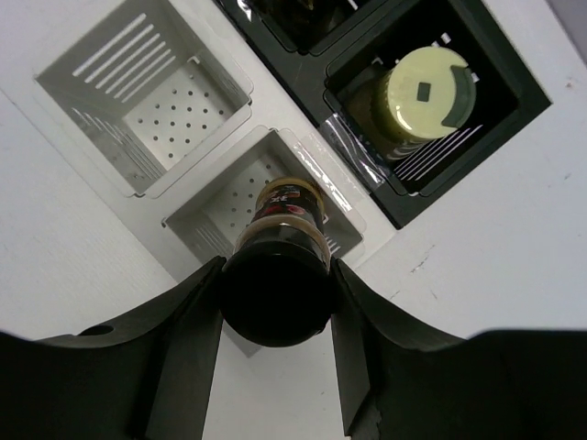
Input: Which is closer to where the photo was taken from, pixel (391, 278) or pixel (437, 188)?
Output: pixel (437, 188)
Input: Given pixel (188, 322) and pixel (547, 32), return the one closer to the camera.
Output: pixel (188, 322)
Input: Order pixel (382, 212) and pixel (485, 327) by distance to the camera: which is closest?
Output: pixel (382, 212)
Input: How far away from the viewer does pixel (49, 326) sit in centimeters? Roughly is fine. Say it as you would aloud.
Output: thirty-two centimetres
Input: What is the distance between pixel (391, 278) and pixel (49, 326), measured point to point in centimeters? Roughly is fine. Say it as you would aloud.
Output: thirty-one centimetres
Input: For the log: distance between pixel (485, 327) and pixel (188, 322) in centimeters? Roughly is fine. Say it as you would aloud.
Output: thirty-four centimetres
